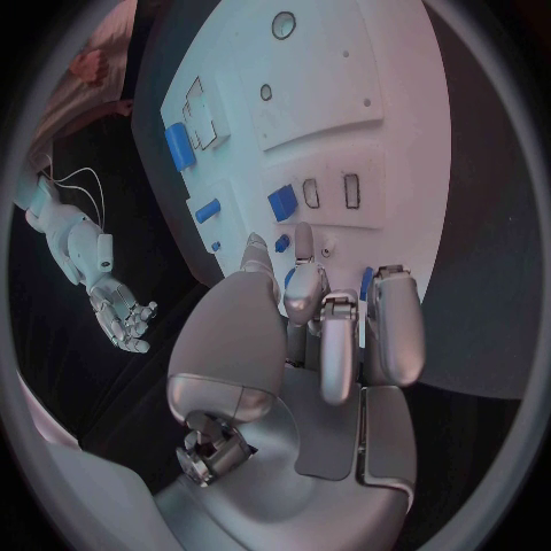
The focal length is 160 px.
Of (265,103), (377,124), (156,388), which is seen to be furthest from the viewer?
(156,388)

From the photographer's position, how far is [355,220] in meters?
0.124

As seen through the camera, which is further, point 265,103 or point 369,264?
point 369,264

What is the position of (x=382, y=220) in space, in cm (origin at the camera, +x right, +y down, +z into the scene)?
(8.6, -3.6, 11.0)

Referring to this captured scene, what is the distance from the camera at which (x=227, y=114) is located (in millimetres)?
138

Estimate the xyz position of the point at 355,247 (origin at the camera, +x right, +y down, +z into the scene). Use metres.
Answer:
(0.076, -0.023, 0.144)

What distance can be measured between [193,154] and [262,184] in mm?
134

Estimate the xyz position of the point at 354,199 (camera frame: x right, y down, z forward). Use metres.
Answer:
(0.062, -0.050, 0.115)

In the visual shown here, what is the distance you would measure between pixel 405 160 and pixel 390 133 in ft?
0.061

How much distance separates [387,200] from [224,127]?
17.7 centimetres

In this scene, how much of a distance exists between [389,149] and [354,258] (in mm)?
90

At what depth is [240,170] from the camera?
0.568 ft

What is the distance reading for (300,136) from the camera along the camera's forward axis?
11.0 centimetres

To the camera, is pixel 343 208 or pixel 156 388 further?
pixel 156 388

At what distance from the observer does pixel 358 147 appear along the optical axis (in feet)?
0.308

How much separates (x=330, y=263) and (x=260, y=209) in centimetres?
9.9

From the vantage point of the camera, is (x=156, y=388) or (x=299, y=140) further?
(x=156, y=388)

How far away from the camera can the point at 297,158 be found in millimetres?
126

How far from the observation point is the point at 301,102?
95 millimetres

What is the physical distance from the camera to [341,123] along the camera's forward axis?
89 millimetres

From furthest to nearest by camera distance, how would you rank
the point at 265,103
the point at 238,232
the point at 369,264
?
the point at 238,232
the point at 369,264
the point at 265,103

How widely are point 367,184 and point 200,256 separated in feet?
1.391

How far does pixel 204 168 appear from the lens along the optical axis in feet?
0.668
